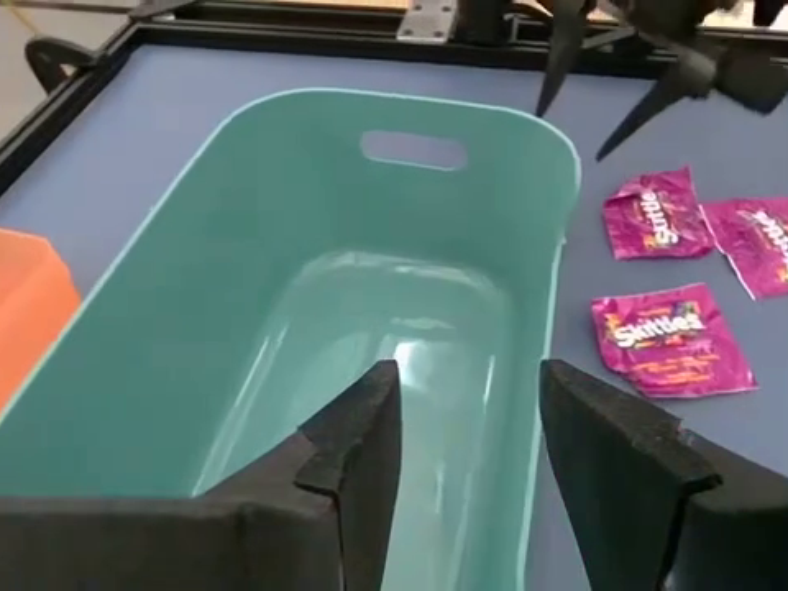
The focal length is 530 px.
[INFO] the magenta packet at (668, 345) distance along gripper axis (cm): 19
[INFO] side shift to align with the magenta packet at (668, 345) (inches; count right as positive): +5
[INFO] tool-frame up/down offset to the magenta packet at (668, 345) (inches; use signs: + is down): +3
